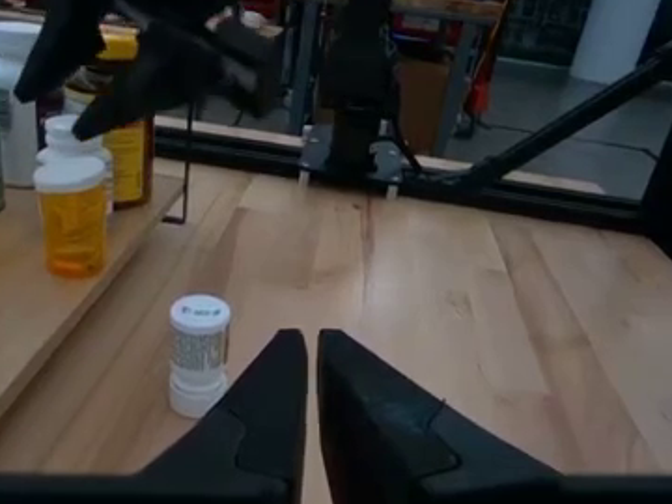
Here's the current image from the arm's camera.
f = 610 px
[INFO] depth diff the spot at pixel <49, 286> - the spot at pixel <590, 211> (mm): -388
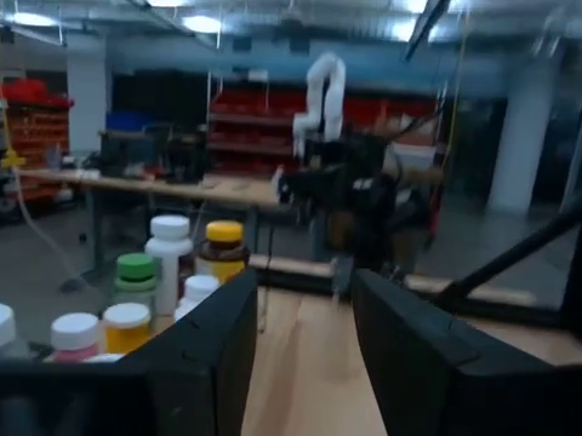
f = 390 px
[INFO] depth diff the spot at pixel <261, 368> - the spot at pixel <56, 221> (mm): -3390
